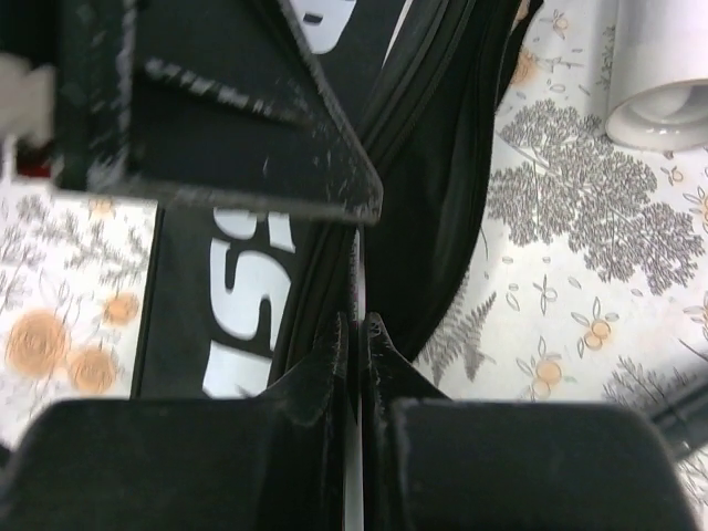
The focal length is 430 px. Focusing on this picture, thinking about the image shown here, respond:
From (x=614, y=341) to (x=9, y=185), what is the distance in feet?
1.25

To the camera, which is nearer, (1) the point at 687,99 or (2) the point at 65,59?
(2) the point at 65,59

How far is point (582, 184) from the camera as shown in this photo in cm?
24.6

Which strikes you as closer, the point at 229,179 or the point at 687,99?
the point at 229,179

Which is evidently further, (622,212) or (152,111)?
(622,212)

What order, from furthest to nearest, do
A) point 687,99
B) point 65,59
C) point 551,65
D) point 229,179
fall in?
point 551,65, point 687,99, point 229,179, point 65,59

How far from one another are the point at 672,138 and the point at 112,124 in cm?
28.6

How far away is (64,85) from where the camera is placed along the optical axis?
6.6 cm

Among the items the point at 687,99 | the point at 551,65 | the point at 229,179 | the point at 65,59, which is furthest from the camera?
the point at 551,65

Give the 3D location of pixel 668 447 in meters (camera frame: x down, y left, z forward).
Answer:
(0.083, -0.145, 0.199)

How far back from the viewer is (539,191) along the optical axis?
0.25 metres

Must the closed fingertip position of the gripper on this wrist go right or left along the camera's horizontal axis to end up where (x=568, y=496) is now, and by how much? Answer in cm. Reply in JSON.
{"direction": "right", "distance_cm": 1.6}

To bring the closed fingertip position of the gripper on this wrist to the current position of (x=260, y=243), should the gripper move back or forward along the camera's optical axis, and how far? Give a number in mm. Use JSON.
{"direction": "forward", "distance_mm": 97}

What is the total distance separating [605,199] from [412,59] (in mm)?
157

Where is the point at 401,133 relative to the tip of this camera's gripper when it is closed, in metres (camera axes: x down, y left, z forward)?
(-0.066, -0.016, -0.001)

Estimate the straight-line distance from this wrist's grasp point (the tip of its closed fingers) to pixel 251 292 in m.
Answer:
0.11

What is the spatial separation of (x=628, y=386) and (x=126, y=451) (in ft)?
0.84

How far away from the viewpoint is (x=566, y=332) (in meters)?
0.23

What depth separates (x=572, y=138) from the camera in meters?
0.25

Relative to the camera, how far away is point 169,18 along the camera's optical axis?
0.08 meters

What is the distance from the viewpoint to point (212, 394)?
242 mm

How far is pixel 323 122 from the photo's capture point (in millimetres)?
112

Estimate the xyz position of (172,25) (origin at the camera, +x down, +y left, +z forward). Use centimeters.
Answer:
(-4.7, 3.5, 8.2)

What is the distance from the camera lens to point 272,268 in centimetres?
24.4

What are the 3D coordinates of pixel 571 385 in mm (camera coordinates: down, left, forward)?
(61, -113, 229)

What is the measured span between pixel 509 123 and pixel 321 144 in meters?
0.18

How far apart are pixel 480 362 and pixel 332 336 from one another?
0.459 feet
